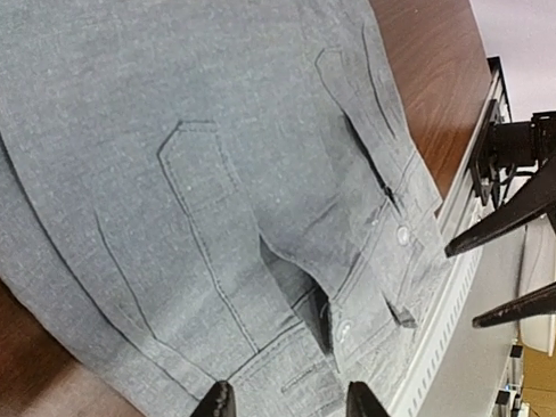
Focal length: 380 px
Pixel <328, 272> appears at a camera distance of 17.8cm.
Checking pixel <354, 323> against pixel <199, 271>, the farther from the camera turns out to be pixel <354, 323>.
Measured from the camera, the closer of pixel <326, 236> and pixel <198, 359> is pixel <198, 359>.
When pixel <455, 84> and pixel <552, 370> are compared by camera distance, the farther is pixel <552, 370>.
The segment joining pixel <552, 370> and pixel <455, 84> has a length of 259.0cm.
